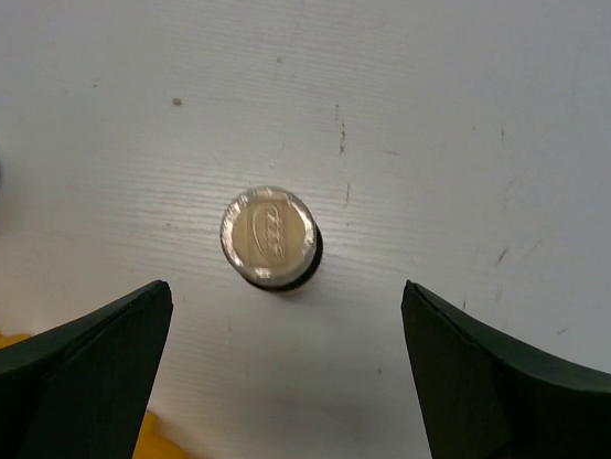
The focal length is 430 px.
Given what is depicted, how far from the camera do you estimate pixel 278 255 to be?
12.4 cm

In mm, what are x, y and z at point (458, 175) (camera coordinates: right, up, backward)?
(100, 35, -283)

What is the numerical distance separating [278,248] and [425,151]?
0.191 meters

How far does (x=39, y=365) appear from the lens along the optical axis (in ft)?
0.254

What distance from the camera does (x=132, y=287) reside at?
27.1cm

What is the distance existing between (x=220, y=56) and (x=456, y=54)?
158mm

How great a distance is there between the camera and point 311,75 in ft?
0.952

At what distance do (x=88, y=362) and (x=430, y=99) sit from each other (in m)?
0.262

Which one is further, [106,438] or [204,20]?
[204,20]

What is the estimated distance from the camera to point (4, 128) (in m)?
0.282

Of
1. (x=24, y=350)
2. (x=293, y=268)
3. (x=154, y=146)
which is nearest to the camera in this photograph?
(x=24, y=350)

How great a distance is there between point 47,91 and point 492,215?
303 millimetres

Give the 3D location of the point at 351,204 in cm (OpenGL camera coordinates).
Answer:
(2.9, 1.6, -28.0)

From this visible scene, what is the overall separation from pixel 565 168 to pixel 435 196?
89 mm

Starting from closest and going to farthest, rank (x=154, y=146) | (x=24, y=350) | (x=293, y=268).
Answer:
1. (x=24, y=350)
2. (x=293, y=268)
3. (x=154, y=146)

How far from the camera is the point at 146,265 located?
0.273m

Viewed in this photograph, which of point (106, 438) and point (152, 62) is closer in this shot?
point (106, 438)

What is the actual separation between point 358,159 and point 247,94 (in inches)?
3.35

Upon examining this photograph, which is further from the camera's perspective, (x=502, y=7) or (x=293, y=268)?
(x=502, y=7)

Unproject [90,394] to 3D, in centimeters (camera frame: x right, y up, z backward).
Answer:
(-4.8, -3.7, -9.4)

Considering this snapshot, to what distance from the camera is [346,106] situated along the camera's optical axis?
28.8 cm

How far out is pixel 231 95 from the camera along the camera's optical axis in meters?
0.287

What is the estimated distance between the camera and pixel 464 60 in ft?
0.961
